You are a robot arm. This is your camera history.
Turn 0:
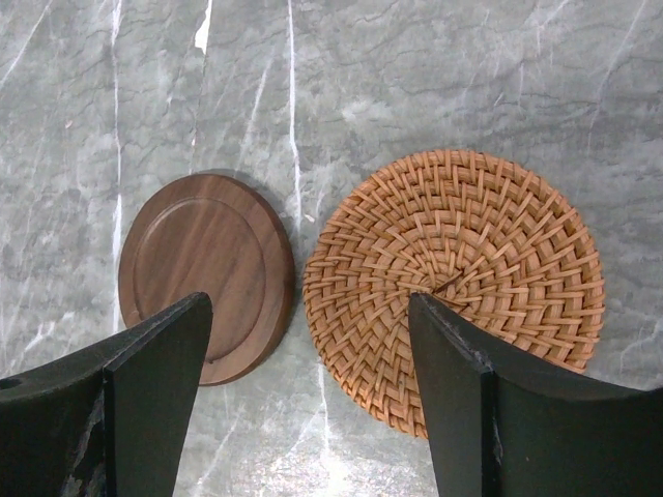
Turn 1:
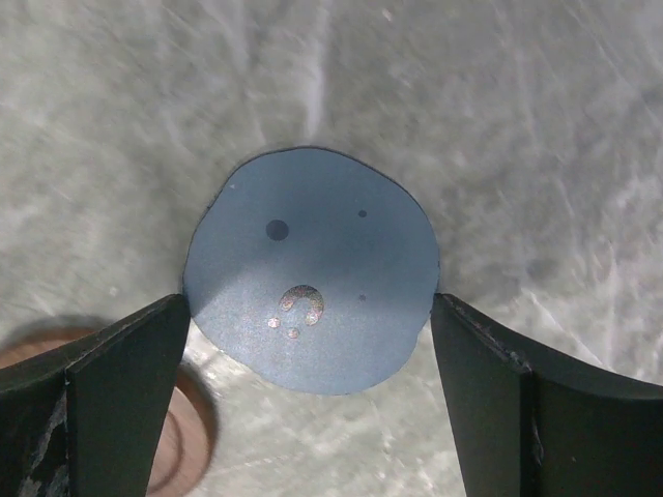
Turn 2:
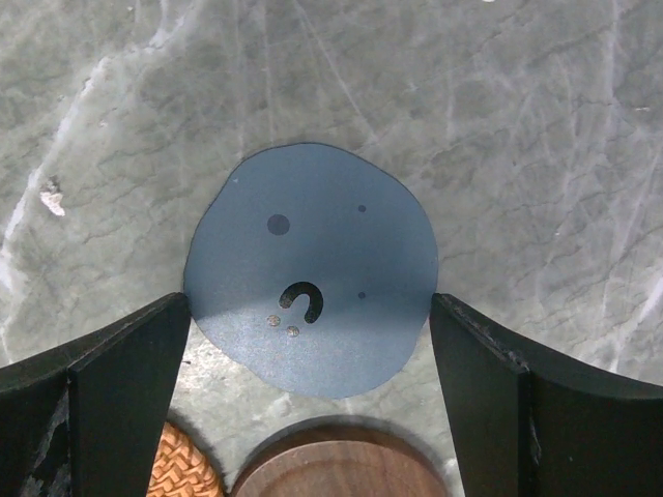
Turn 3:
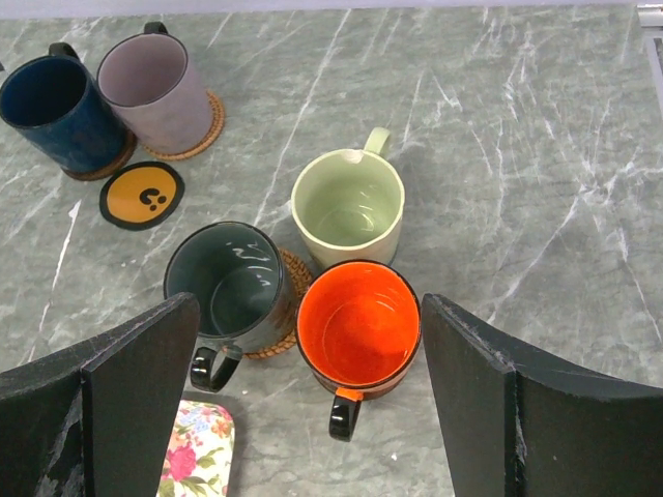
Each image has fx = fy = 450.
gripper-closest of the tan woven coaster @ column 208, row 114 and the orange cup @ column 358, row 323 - the orange cup
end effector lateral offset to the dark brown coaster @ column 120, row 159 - left by 219 mm
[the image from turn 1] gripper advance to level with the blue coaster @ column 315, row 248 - 10 mm
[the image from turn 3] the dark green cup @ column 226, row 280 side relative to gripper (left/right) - left
